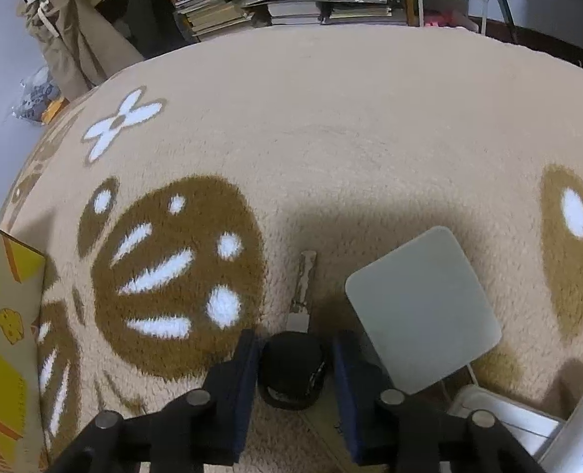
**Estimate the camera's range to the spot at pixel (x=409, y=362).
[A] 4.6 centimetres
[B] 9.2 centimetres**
B

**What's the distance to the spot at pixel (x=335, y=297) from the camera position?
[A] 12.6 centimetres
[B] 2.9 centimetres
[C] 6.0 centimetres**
A

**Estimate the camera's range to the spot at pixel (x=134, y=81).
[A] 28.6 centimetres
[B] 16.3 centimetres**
A

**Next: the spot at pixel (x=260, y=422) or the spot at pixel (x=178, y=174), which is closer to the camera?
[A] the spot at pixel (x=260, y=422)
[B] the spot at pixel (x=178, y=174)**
A

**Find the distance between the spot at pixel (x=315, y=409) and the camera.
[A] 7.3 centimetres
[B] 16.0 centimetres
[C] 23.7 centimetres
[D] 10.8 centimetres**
D

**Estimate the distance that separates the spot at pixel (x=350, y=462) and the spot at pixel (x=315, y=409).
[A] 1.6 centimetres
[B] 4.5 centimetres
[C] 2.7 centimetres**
C

